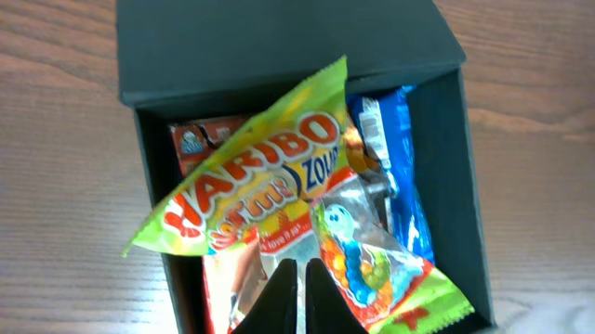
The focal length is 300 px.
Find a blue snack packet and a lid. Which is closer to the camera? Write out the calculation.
Blue snack packet: at (378, 115), depth: about 21.5 cm
Lid: at (201, 46), depth: about 16.7 cm
Comparison: 16.7 < 21.5
Answer: lid
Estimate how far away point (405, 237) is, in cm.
21.7
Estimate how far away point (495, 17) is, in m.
0.290
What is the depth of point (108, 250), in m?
0.217
